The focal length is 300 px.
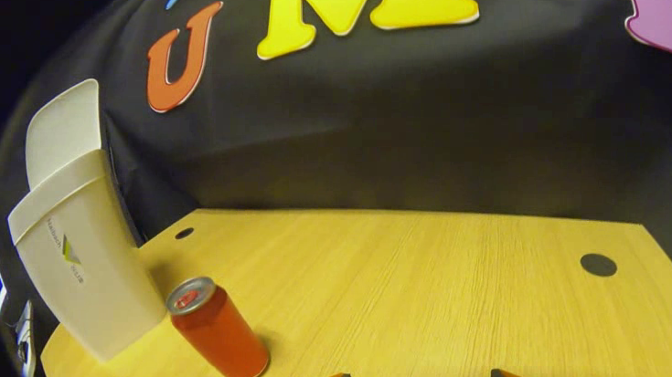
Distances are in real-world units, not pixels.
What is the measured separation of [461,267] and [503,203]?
0.553ft

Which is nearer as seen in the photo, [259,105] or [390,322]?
[390,322]

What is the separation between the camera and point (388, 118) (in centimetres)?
42.0

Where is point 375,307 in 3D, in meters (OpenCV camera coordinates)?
(0.039, 0.148, 0.296)

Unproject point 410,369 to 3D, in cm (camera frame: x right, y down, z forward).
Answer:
(5.7, 17.8, 20.3)

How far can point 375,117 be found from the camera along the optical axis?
1.407 ft

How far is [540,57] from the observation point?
10.88 inches

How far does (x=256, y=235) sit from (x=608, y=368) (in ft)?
1.91

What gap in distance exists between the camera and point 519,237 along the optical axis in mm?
363

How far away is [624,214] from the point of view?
0.31m

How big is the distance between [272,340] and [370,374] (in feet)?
0.40

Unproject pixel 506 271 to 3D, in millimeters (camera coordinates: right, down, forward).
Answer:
(208, 111, 299)

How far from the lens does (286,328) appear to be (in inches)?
11.50

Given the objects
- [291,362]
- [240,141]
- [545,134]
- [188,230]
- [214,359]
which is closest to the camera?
[214,359]

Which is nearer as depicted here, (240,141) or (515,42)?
(515,42)

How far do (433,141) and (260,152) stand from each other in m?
0.32

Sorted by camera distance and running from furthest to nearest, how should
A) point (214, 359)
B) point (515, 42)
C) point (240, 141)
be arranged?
point (240, 141) > point (515, 42) > point (214, 359)

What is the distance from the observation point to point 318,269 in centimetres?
39.1

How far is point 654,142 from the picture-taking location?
0.23 metres

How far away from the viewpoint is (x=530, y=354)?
0.18 m

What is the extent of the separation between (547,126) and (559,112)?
0.03 meters

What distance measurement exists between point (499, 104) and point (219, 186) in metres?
0.60

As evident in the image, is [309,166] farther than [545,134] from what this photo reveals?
Yes
